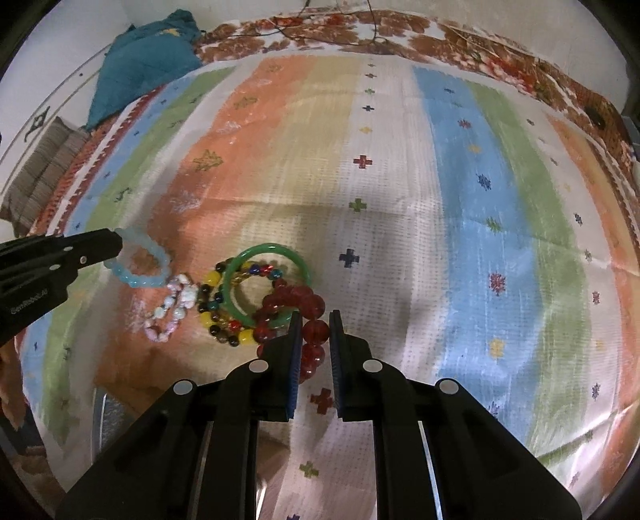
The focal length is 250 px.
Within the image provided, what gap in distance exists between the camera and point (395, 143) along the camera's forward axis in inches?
9.97

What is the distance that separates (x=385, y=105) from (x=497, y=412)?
1.259 feet

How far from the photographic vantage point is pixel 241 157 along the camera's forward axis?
0.267 m

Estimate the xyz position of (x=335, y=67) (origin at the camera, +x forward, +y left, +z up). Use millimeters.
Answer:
(352, -30, 359)

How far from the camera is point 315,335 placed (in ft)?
0.373

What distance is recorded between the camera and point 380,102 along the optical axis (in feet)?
0.960

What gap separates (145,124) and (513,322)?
671mm

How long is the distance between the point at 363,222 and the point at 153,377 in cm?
24.1

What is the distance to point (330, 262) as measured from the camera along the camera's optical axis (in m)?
0.202

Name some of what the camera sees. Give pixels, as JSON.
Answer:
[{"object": "red bead bracelet", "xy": [314, 334]}, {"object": "multicoloured bead bracelet", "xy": [224, 320]}, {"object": "green bangle", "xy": [266, 279]}]

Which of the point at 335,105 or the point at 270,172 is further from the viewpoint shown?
the point at 335,105

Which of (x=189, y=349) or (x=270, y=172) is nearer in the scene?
(x=189, y=349)

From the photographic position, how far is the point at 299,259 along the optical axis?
0.670ft

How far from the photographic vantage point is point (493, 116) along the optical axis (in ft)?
0.920

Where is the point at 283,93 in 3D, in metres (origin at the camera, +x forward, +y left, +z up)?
(0.321, 0.056, 0.266)

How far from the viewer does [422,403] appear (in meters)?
0.065

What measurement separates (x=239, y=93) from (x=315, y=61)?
0.173m

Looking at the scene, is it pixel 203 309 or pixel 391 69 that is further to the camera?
pixel 391 69
